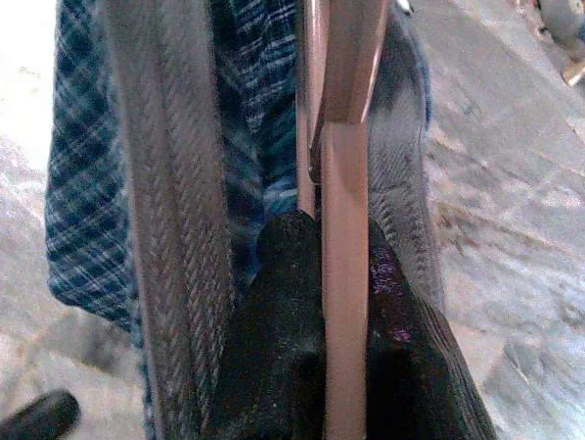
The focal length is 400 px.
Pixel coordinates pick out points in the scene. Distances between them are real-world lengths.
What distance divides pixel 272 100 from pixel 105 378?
634 millimetres

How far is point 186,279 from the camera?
0.077m

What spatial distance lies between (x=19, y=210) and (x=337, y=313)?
0.749 metres

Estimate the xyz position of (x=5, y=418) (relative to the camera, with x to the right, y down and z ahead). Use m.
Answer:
(-0.404, 0.279, 0.560)

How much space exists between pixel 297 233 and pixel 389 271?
0.065ft

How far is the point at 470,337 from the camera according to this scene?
0.935m

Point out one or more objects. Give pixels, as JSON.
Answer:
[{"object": "brown hanger", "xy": [342, 174]}]

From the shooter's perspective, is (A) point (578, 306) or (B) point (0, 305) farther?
(A) point (578, 306)

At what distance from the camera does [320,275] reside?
0.067 meters

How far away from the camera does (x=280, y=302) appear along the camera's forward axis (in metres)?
0.063

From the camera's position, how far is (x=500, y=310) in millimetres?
993

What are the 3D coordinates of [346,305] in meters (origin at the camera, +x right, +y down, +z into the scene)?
(0.008, 0.013, 0.060)

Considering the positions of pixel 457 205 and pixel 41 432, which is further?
pixel 457 205

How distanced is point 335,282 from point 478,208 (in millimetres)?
1116

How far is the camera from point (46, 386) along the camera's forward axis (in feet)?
1.943

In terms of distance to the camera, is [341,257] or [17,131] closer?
[341,257]

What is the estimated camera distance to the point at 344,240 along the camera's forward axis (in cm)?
6.3

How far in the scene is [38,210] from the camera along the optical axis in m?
0.663
